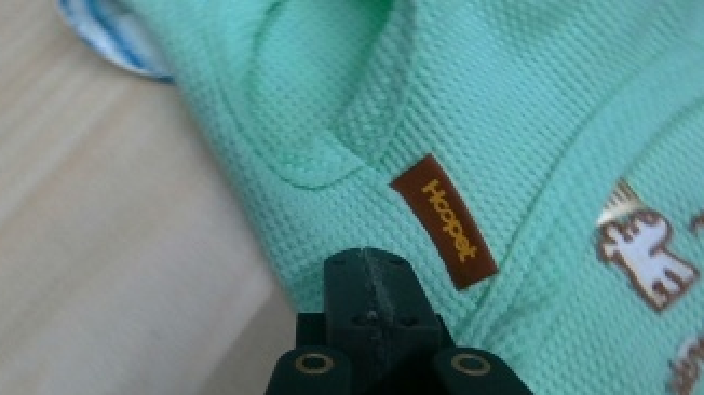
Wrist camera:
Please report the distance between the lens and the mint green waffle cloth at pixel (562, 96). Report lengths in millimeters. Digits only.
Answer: 116
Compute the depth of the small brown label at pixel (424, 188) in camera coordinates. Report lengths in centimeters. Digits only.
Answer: 10.1
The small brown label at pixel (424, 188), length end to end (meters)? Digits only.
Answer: 0.028
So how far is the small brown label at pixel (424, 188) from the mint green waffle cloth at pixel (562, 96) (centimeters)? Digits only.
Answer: 4.8
